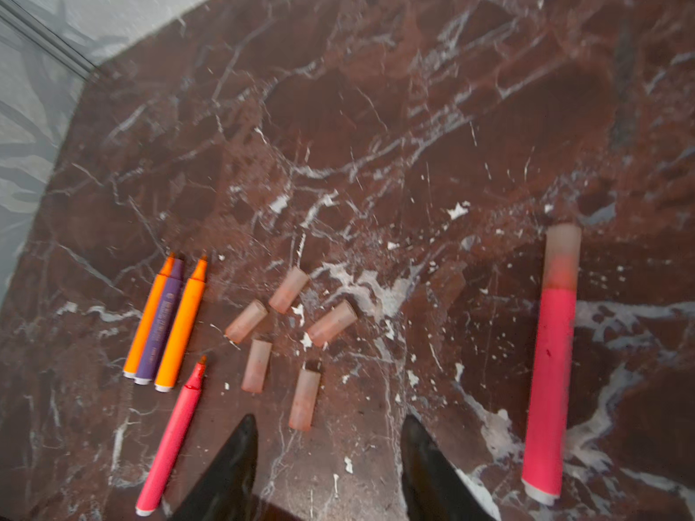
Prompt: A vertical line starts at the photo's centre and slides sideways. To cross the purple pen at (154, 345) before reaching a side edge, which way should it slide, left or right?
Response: Left

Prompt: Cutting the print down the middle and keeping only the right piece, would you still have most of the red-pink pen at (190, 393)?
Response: No

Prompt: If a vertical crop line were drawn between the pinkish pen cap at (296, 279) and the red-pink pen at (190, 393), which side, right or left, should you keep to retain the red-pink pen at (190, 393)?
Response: Left

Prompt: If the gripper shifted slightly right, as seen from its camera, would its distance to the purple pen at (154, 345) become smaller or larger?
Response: Larger

